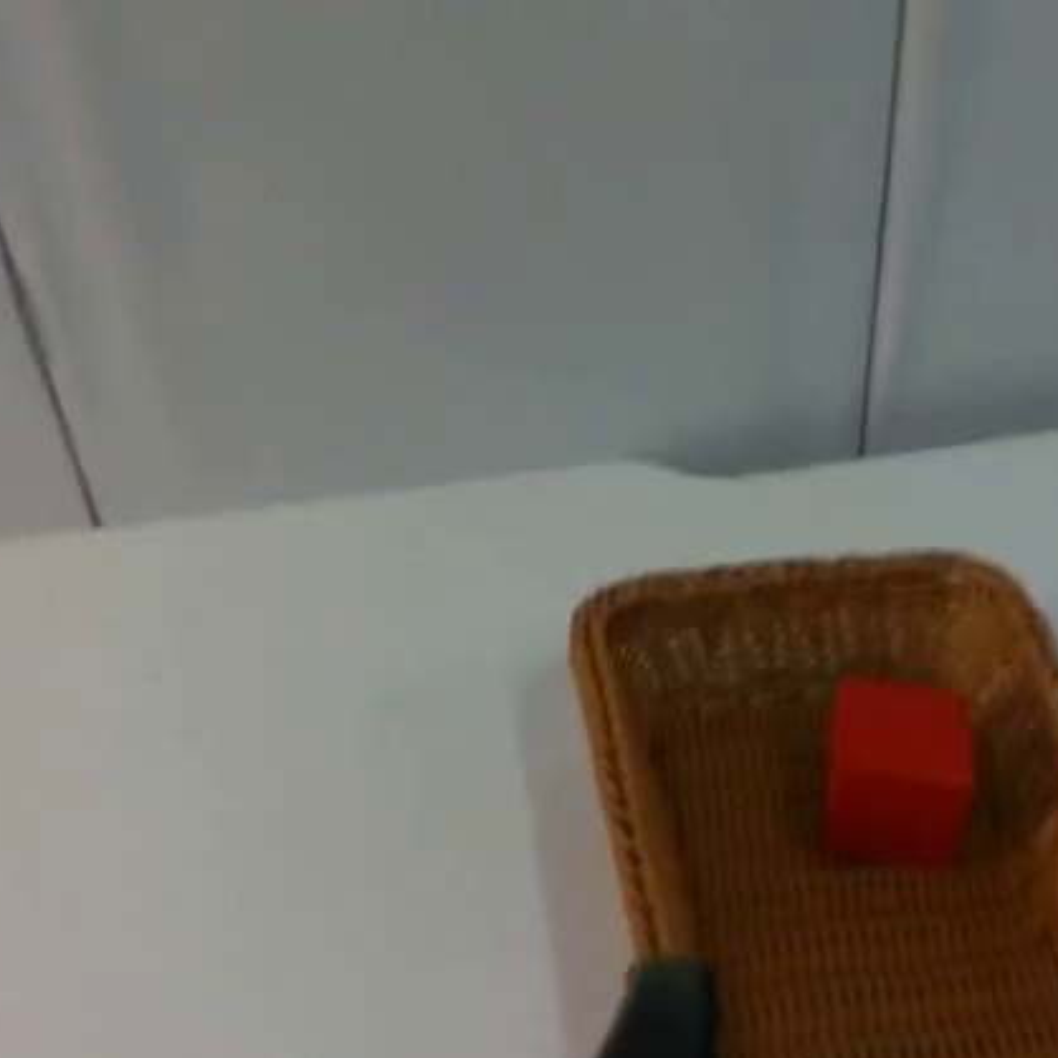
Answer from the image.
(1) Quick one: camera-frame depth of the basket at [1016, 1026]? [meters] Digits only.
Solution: 0.534
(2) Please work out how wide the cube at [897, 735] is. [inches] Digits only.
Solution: 2.0
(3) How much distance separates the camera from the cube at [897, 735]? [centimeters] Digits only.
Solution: 56.2
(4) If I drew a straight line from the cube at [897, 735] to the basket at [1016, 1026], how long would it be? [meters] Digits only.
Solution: 0.108
